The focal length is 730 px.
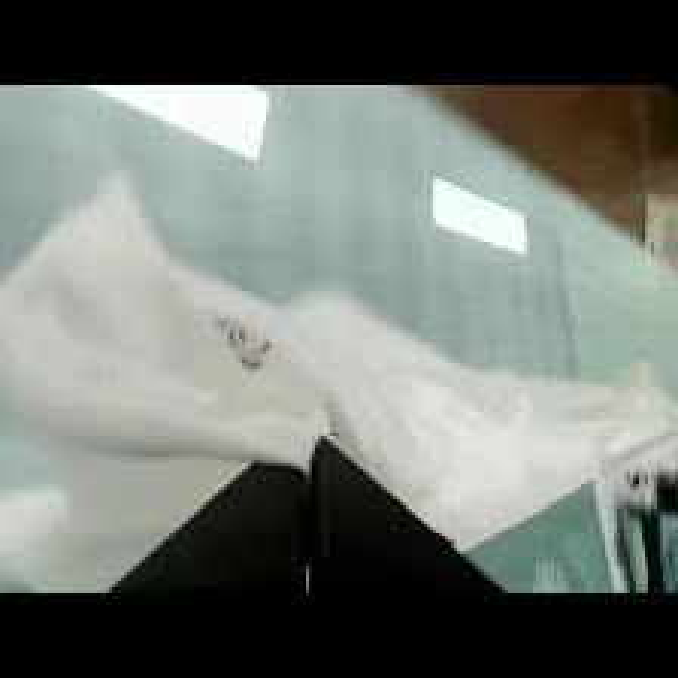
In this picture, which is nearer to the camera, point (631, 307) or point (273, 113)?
point (273, 113)

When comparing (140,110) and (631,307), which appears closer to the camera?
(140,110)

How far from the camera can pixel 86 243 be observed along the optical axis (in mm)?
404

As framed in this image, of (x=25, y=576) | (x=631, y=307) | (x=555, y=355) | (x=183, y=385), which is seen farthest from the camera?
(x=631, y=307)

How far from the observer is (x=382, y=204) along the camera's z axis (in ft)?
2.049

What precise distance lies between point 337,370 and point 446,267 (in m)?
0.205

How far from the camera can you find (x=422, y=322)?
2.168 ft

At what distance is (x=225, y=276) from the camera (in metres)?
0.486

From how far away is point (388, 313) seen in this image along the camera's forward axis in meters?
0.624

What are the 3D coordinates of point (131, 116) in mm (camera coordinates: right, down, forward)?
(-106, -135, 419)

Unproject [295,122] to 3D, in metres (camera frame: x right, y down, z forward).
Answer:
(-0.015, -0.168, 0.534)

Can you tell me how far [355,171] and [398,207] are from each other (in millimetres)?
67

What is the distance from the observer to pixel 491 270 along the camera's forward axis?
2.549 feet

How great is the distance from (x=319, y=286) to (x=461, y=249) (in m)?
0.230

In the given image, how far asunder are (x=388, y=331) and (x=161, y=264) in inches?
9.46

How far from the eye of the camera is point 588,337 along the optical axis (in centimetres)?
95.1

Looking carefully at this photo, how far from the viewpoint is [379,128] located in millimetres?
622

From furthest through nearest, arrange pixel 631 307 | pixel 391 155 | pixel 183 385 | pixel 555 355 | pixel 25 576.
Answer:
1. pixel 631 307
2. pixel 555 355
3. pixel 391 155
4. pixel 183 385
5. pixel 25 576

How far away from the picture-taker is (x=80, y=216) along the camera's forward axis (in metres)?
0.401

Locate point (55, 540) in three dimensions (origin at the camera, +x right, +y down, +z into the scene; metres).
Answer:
(-0.130, 0.095, 0.362)

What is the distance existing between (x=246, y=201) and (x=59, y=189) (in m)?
0.143

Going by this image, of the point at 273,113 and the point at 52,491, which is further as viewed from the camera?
the point at 273,113

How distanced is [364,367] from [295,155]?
175 mm
